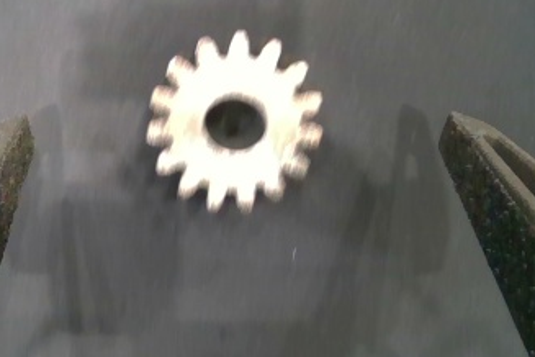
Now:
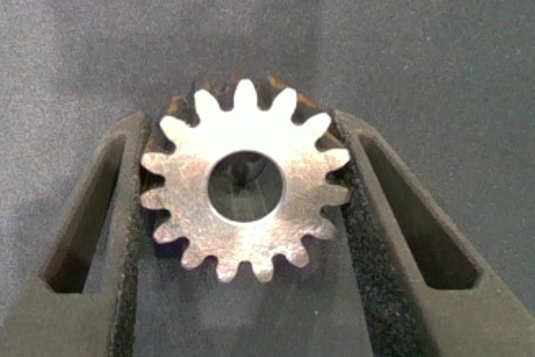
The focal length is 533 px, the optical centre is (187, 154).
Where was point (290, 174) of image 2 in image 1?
[271, 114]
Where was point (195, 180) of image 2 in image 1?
[194, 116]
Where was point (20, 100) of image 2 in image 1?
[52, 53]
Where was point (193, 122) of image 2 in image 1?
[194, 66]
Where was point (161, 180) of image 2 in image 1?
[166, 115]
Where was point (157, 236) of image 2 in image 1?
[159, 163]
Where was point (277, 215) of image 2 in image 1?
[260, 148]
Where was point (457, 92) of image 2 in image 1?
[421, 63]
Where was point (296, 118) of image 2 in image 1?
[279, 67]
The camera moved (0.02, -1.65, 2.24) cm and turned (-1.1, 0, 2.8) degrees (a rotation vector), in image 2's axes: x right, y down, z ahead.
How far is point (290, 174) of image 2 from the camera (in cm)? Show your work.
Match in image 1: (271, 114)
Lens distortion: small
Corrected for the turn = (271, 114) rotated by (1.1, 0, -2.8) degrees = (269, 100)
Disparity in y = 100 − 174 = -74 px
Pixels from centre = 100 − 154 = -54 px
Depth = (focal length × move down − pixels from centre × move ahead) ÷ disparity = (533 × (-1.65) − (-54) × 2.24) ÷ (-74) = (-879.45 − (-120.96)) ÷ (-74) = -758.49 ÷ (-74) = 10.2 cm
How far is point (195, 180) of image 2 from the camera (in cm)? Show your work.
Match in image 1: (194, 116)
Lens distortion: small
Corrected for the turn = (194, 116) rotated by (1.1, 0, -2.8) degrees = (192, 105)
Disparity in y = 105 − 180 = -75 px
Pixels from centre = 105 − 154 = -49 px
Depth = (focal length × move down − pixels from centre × move ahead) ÷ disparity = (533 × (-1.65) − (-49) × 2.24) ÷ (-75) = (-879.45 − (-109.76)) ÷ (-75) = -769.69 ÷ (-75) = 10.3 cm
